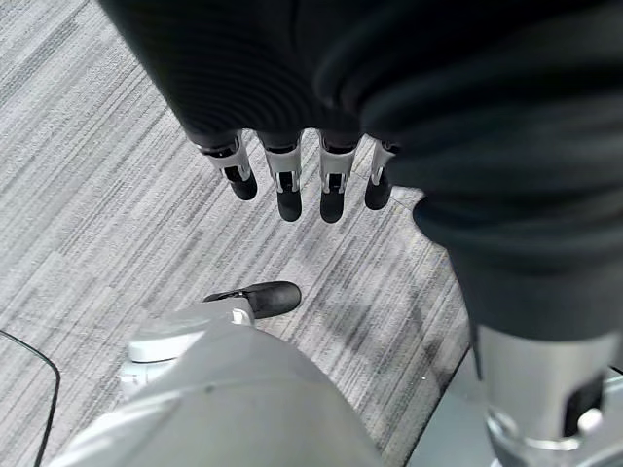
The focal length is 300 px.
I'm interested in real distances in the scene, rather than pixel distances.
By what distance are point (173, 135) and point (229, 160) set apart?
1.648 ft

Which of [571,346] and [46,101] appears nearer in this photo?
[571,346]

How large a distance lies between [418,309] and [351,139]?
1.763 feet

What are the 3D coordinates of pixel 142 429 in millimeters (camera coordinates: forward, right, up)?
(152, -88, -88)

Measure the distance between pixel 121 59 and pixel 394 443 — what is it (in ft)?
2.84

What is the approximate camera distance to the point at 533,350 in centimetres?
6.5

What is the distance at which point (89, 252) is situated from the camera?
0.51 metres

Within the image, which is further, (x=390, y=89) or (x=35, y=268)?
(x=35, y=268)

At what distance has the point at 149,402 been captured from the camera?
175mm

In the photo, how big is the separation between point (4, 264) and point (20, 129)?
23.4cm

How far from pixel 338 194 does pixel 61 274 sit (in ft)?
1.81

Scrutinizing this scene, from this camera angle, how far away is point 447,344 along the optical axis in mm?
590

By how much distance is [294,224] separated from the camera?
0.57 m

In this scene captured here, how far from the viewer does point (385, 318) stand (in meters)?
0.58

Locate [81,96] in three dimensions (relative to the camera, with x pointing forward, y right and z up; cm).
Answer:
(53.9, -42.5, 28.0)

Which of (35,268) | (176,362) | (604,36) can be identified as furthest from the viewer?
(35,268)

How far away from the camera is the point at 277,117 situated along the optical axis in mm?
82

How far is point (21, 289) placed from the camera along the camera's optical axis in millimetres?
492

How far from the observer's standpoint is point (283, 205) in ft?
0.63

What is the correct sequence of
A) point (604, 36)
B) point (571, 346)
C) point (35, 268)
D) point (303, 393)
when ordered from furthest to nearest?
point (35, 268)
point (303, 393)
point (571, 346)
point (604, 36)

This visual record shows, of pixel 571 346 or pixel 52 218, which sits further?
pixel 52 218

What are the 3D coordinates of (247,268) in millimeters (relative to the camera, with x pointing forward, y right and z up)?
(551, -129, -28)

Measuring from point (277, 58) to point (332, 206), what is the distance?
0.410 feet
